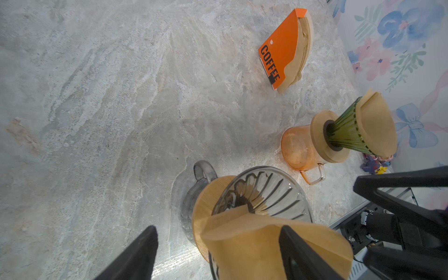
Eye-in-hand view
* **distance from camera to the round wooden collar at (201, 210) (inches):** 7.1
* **the round wooden collar at (201, 210) lateral side:** left
